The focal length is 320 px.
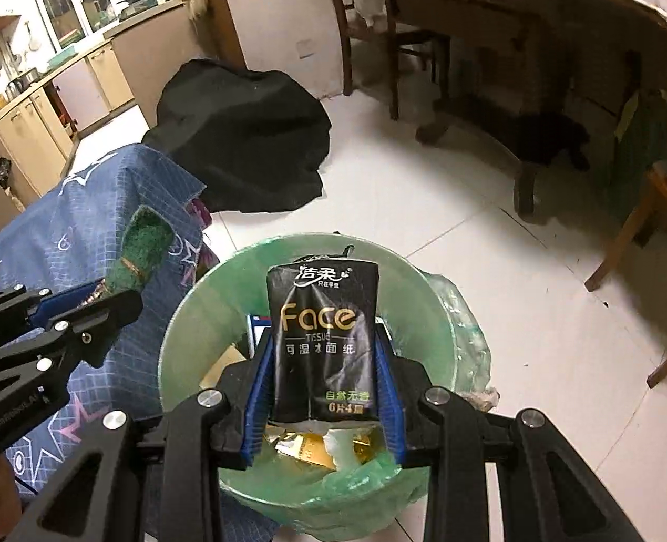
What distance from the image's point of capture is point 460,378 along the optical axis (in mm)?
202

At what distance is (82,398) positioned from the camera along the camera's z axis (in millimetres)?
200

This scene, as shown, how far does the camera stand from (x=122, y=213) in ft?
1.147

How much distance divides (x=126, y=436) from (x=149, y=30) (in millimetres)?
1778

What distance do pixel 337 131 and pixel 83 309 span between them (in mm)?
1385

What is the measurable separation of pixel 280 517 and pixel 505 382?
62.6cm

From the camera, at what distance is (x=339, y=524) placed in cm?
16.9

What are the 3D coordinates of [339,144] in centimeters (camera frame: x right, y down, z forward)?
(2.6, -52.3, 126.8)

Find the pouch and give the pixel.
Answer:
(143, 249)

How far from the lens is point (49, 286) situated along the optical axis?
28.2cm

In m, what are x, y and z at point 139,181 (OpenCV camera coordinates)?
(-0.307, -0.140, 0.431)

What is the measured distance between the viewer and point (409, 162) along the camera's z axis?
3.713ft

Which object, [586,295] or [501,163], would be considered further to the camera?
[501,163]

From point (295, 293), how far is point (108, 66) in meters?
3.247

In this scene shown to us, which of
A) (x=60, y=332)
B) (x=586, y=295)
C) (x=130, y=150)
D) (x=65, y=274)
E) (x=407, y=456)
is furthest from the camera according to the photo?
(x=586, y=295)

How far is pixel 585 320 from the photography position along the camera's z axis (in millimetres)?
659

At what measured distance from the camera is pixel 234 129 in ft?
3.409

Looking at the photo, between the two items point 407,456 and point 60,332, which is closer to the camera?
point 407,456
